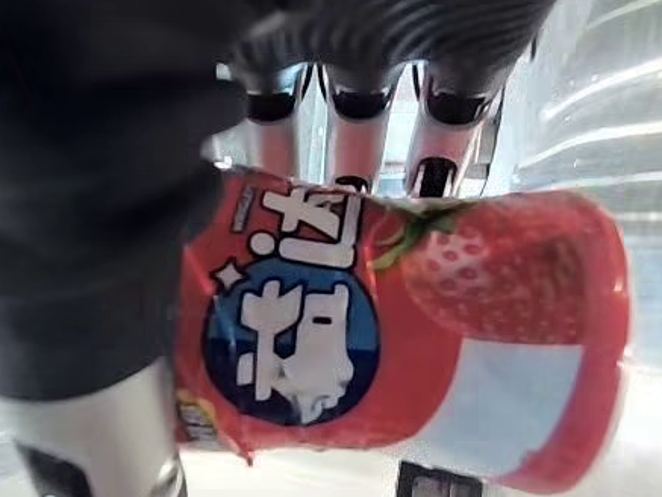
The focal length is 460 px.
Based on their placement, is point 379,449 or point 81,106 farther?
point 379,449

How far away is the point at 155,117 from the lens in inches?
1.95

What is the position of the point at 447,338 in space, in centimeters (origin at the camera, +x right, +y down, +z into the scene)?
(2.2, 1.7, 8.8)

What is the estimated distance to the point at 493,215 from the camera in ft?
0.32

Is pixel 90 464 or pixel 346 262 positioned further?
pixel 346 262

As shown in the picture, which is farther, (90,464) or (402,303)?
(402,303)

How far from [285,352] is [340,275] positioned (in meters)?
0.02

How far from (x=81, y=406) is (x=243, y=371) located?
0.097 ft

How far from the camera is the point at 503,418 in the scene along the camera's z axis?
0.09 m

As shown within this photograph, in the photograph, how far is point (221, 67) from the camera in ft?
0.19

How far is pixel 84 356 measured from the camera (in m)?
0.06

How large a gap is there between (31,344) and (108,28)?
1.51 inches

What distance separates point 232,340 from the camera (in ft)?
0.27

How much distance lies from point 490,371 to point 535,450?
17mm

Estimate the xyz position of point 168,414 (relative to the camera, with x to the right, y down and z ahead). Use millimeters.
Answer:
(-27, 28, 72)

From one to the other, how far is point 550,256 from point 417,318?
2.7 centimetres

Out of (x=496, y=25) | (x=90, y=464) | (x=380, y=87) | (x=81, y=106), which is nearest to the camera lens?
(x=81, y=106)

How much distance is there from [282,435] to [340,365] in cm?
1.8

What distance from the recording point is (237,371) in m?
0.08

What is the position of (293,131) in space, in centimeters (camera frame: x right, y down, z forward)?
(-1.2, -3.7, 14.7)

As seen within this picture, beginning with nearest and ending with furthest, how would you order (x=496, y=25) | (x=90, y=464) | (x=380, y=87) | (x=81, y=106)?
1. (x=81, y=106)
2. (x=90, y=464)
3. (x=496, y=25)
4. (x=380, y=87)

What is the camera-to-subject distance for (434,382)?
0.09 metres

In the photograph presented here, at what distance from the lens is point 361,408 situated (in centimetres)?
8.5
